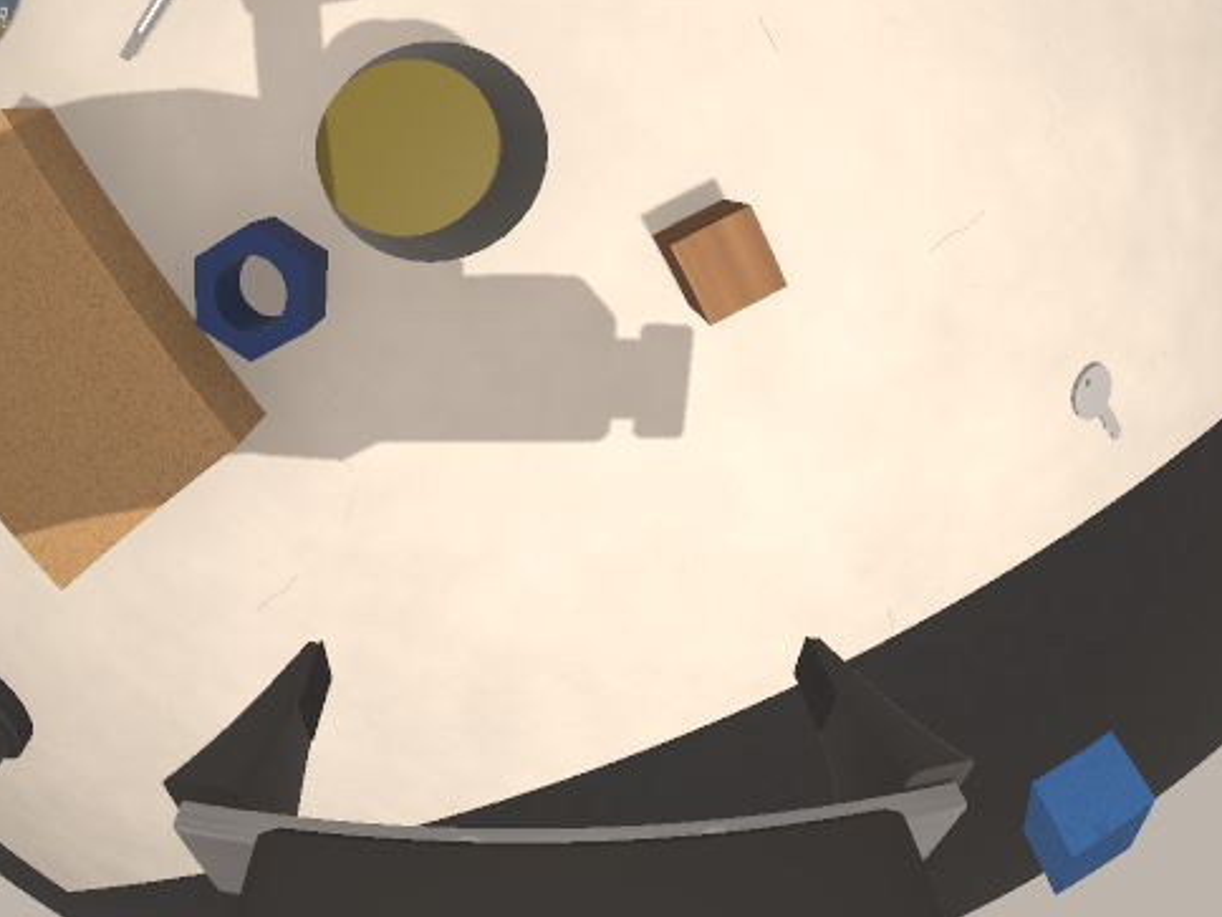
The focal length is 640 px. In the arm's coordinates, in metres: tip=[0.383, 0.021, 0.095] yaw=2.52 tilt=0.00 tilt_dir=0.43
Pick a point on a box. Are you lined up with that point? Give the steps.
Box: pixel (54, 349)
Where the gripper would land: (550, 444)
Error right in the image ≈ -0.167 m
Error up in the image ≈ 0.053 m
Image right, in the arm's axes = (cos(yaw), sin(yaw)) = (cos(2.52), sin(2.52)) = (-0.813, 0.582)
Image up, in the arm's axes = (-sin(yaw), cos(yaw)) = (-0.582, -0.813)
Move = error right × image right + error up × image up = -0.167 × (-0.813, 0.582) + 0.053 × (-0.582, -0.813) = (0.105, -0.140) m
Target = tip + move = (0.383, 0.021) + (0.105, -0.140) = (0.488, -0.119) m
Length of the move = √(0.105² + (-0.140)²) = 0.175 m
Lined up (within 0.02 m)? 0.175 ≥ 0.02, so no
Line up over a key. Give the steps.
Key: pixel (1094, 397)
Where the gripper would land: (550, 444)
Error right in the image ≈ 0.247 m
Error up in the image ≈ 0.034 m
Image right, in the arm's axes = (cos(yaw), sin(yaw)) = (cos(2.52), sin(2.52)) = (-0.813, 0.582)
Image up, in the arm's axes = (-sin(yaw), cos(yaw)) = (-0.582, -0.813)
Move = error right × image right + error up × image up = 0.247 × (-0.813, 0.582) + 0.034 × (-0.582, -0.813) = (-0.221, 0.116) m
Target = tip + move = (0.383, 0.021) + (-0.221, 0.116) = (0.162, 0.137) m
Length of the move = √((-0.221)² + 0.116²) = 0.250 m
Lined up already (within 0.02 m)? 0.250 ≥ 0.02, so no
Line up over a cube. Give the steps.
Cube: pixel (720, 258)
Where the gripper would land: (550, 444)
Error right in the image ≈ 0.047 m
Error up in the image ≈ 0.070 m
Image right, in the arm's axes = (cos(yaw), sin(yaw)) = (cos(2.52), sin(2.52)) = (-0.813, 0.582)
Image up, in the arm's axes = (-sin(yaw), cos(yaw)) = (-0.582, -0.813)
Move = error right × image right + error up × image up = 0.047 × (-0.813, 0.582) + 0.070 × (-0.582, -0.813) = (-0.079, -0.030) m
Target = tip + move = (0.383, 0.021) + (-0.079, -0.030) = (0.304, -0.009) m
Length of the move = √((-0.079)² + (-0.030)²) = 0.085 m
Lined up already (within 0.02 m)? 0.085 ≥ 0.02, so no
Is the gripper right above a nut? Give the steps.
Nut: pixel (228, 296)
Where the gripper would land: (550, 444)
Error right in the image ≈ -0.104 m
Error up in the image ≈ 0.059 m
Image right, in the arm's axes = (cos(yaw), sin(yaw)) = (cos(2.52), sin(2.52)) = (-0.813, 0.582)
Image up, in the arm's axes = (-sin(yaw), cos(yaw)) = (-0.582, -0.813)
Move = error right × image right + error up × image up = -0.104 × (-0.813, 0.582) + 0.059 × (-0.582, -0.813) = (0.050, -0.108) m
Target = tip + move = (0.383, 0.021) + (0.050, -0.108) = (0.433, -0.087) m
Length of the move = √(0.050² + (-0.108)²) = 0.119 m
Lined up (within 0.02 m)? 0.119 ≥ 0.02, so no
